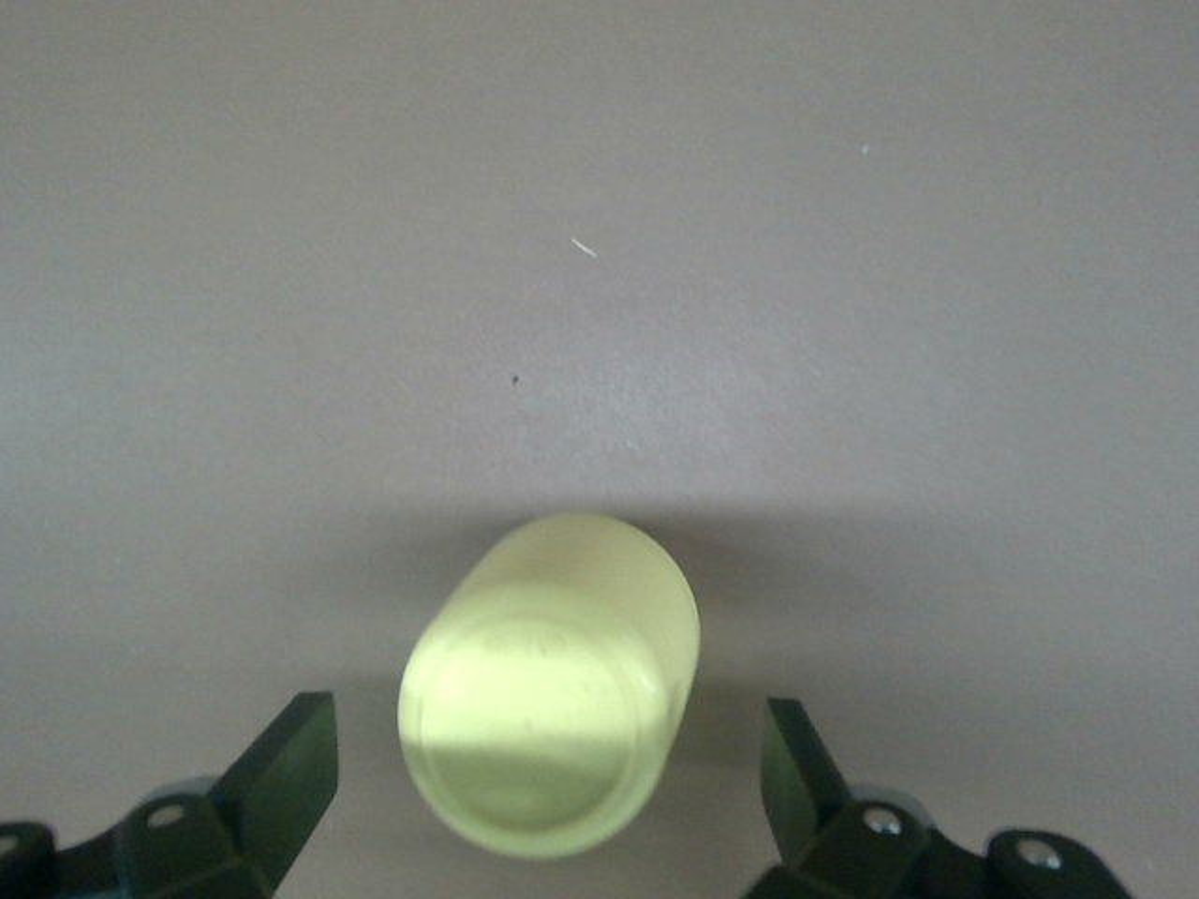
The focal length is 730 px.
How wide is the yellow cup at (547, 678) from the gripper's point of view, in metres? Maybe 0.055 m.
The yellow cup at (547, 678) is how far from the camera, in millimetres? It's about 142 mm away.
